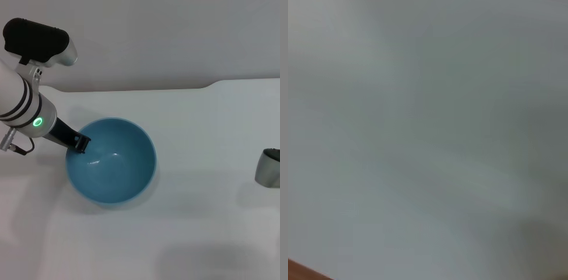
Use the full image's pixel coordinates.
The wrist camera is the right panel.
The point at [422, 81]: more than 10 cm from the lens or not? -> Yes.
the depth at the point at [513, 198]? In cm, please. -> 23.7 cm.
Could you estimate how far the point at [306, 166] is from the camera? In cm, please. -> Its depth is about 28.2 cm.
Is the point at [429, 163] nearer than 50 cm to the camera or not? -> Yes.
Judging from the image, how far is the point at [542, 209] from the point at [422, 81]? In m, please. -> About 0.070 m.
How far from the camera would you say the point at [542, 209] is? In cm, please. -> Looks like 23.3 cm.
